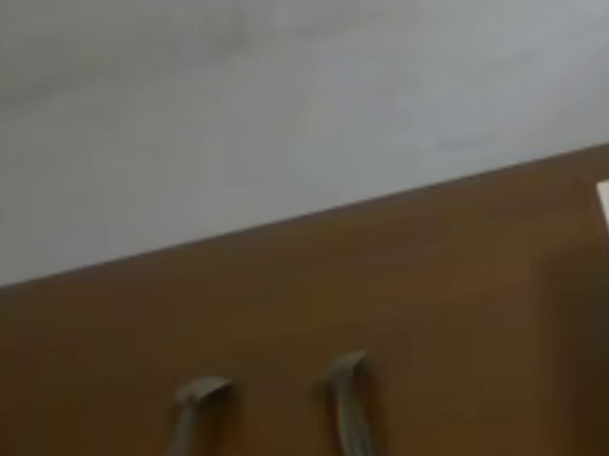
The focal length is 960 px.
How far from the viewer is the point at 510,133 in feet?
1.994

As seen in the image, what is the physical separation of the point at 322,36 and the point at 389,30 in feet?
0.135

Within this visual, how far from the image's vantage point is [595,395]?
0.378 meters

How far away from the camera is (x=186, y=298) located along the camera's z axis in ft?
1.954

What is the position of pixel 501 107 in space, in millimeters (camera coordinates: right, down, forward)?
(125, -77, 601)

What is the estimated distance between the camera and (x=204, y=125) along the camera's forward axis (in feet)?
2.092

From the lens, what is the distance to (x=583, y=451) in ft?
1.149

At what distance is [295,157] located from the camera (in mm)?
638

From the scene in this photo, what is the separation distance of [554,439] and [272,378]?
0.535 feet

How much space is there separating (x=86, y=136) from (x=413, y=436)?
342mm

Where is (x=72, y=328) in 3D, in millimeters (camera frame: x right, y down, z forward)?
(-132, 61, 611)

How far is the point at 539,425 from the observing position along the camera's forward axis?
14.72 inches

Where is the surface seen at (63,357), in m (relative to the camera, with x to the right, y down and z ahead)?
(-0.131, 0.075, 0.582)

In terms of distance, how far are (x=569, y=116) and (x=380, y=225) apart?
0.456ft

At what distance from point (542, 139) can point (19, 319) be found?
1.144ft

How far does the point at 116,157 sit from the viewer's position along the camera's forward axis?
25.87 inches

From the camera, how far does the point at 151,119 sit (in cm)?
64.1
